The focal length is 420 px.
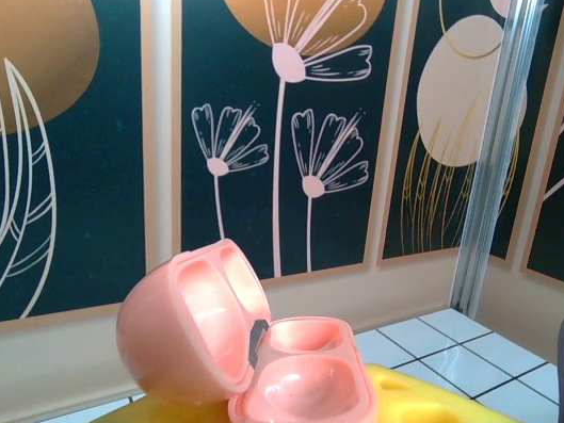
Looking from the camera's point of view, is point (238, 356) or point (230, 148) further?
point (230, 148)

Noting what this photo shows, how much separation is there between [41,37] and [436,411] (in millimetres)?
474

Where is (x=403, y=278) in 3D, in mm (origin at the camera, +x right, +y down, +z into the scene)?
(225, 124, 765)

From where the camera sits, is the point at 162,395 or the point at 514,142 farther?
the point at 514,142

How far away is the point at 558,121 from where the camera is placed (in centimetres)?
68.4

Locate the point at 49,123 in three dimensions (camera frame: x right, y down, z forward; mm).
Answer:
(-233, -89, 436)

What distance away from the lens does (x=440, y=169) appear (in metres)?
0.738

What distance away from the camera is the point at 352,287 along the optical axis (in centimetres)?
70.4

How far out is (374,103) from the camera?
24.77 inches

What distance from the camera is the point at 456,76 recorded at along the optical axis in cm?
69.8

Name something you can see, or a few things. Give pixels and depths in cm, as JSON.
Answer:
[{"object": "coral-pink charging case", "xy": [303, 381], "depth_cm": 6.9}]

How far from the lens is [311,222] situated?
0.629 meters

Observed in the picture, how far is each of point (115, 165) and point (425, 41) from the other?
48.7 centimetres

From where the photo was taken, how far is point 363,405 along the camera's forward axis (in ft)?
0.201

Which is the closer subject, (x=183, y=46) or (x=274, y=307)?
(x=183, y=46)

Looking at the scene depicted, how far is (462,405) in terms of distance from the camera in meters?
0.070

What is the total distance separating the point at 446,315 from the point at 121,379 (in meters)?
0.565

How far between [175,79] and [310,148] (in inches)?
8.00
